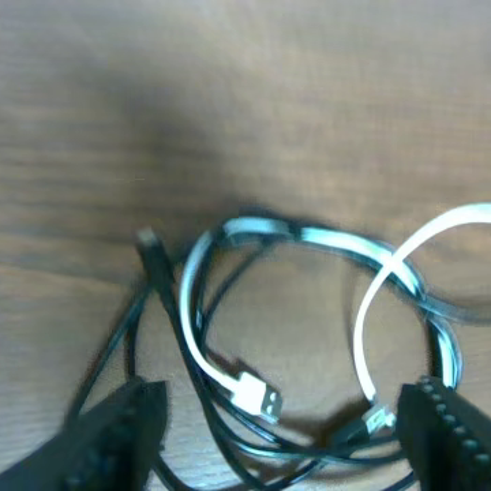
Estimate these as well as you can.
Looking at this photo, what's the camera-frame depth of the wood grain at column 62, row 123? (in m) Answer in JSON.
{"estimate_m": 0.218}

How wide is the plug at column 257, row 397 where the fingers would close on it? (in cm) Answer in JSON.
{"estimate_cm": 1.5}

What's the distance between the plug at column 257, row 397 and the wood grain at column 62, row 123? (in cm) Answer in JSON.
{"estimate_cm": 16.5}

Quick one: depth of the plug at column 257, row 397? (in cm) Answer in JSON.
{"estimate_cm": 20.9}

